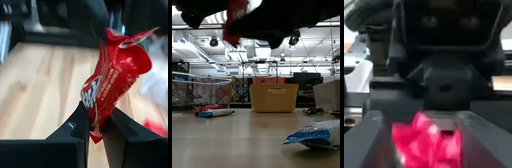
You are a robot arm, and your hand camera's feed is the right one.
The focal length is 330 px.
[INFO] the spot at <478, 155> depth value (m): 0.088
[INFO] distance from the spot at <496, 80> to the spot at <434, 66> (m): 0.450
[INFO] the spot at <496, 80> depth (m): 0.600
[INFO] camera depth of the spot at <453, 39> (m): 0.159
